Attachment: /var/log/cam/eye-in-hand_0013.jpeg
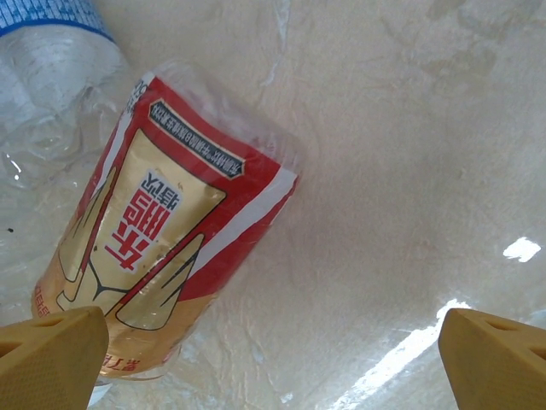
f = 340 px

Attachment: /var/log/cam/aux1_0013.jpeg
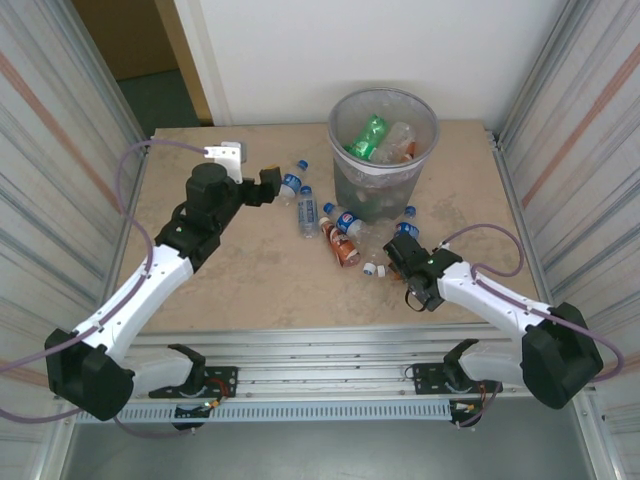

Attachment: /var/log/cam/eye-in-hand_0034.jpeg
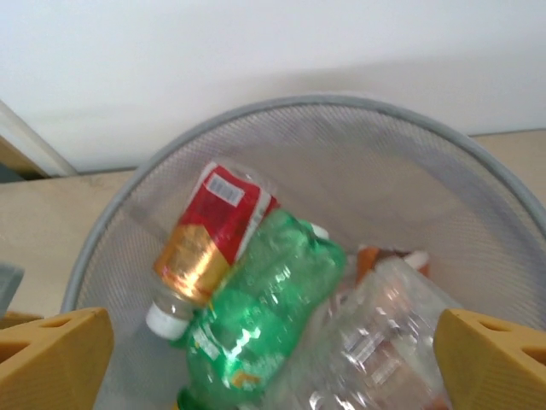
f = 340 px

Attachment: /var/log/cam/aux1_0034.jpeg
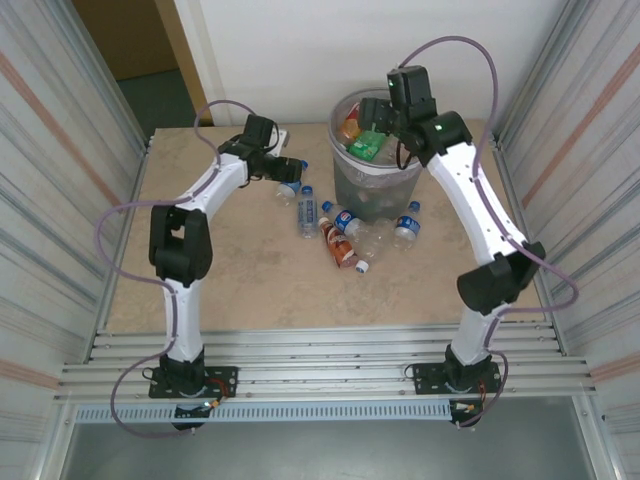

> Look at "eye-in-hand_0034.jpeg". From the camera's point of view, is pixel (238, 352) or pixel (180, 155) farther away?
pixel (180, 155)
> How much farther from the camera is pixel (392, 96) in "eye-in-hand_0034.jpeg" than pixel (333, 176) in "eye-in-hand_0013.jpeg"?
34.3 centimetres
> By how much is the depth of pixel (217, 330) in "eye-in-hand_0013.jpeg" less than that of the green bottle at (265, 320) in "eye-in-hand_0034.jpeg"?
3.5 centimetres
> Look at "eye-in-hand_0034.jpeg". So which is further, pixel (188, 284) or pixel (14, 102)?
pixel (14, 102)
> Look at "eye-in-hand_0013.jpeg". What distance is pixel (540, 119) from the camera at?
12.7 centimetres
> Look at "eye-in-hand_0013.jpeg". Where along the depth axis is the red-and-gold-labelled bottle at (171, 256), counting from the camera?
9.6 centimetres
